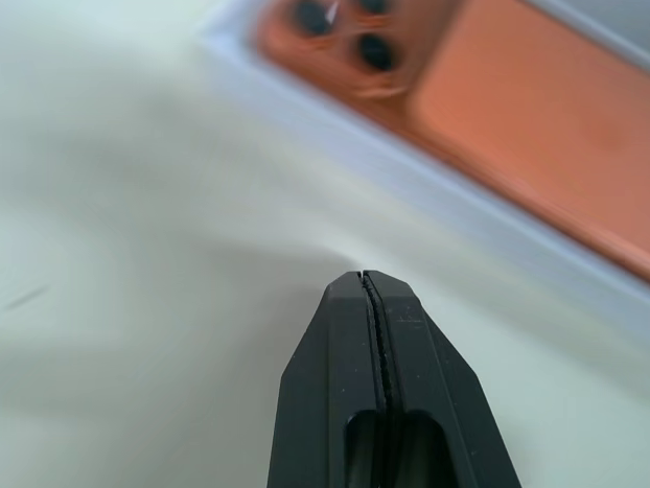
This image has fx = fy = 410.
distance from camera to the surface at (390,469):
0.06 m
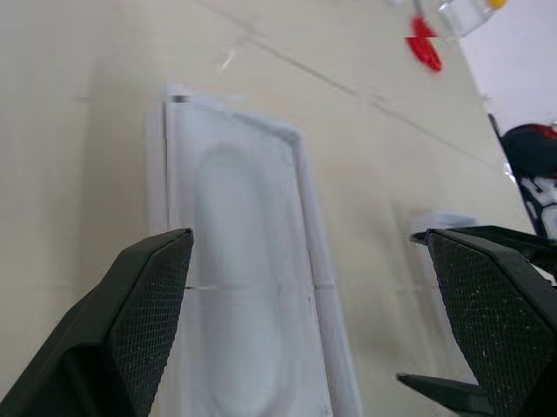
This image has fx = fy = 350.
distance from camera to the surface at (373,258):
0.26 m
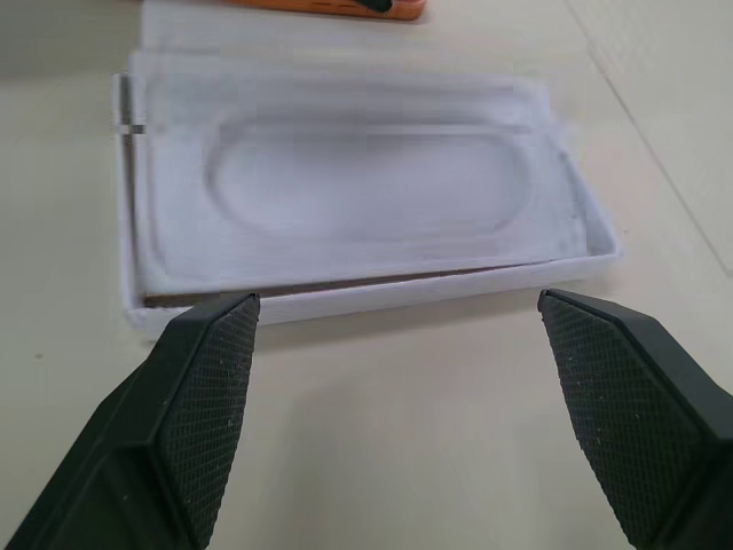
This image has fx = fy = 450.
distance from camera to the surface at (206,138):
0.17 m
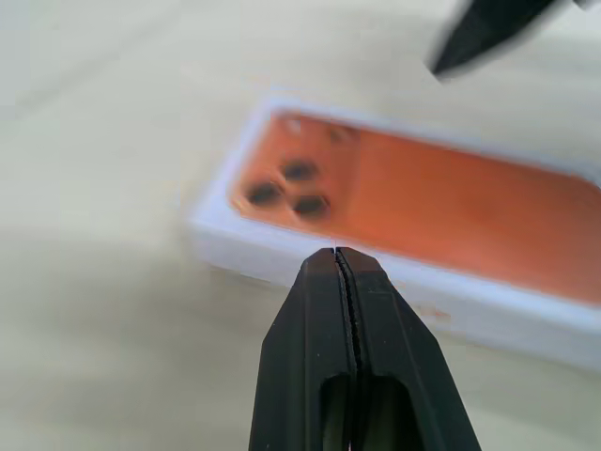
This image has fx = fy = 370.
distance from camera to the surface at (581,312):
0.12 m
